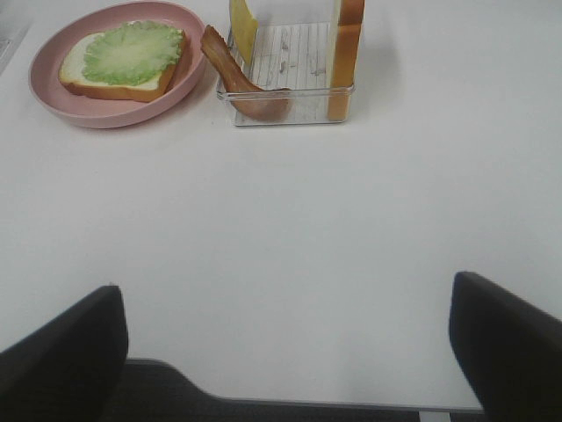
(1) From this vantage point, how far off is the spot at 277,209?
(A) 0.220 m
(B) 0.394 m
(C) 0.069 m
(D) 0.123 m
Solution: B
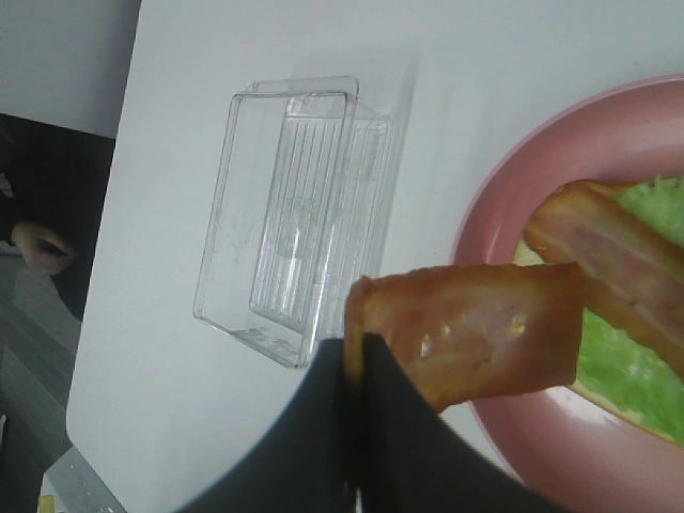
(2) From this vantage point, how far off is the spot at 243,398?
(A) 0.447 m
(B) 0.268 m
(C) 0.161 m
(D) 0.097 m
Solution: A
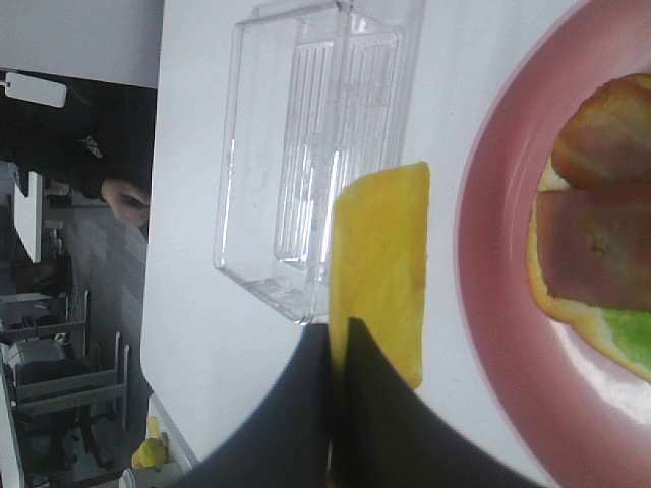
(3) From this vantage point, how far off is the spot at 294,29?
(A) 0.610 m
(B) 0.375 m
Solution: B
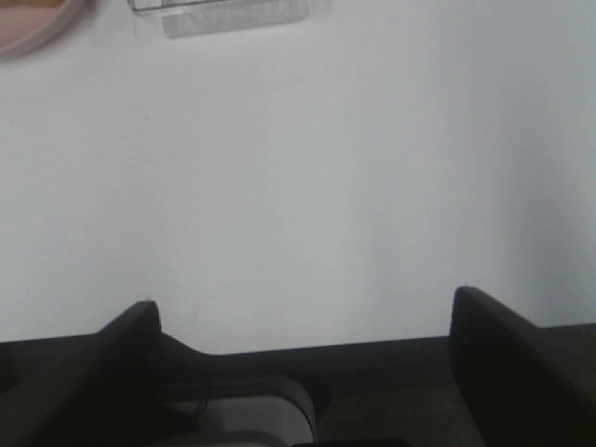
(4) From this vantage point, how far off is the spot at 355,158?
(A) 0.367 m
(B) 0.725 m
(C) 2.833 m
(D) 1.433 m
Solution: A
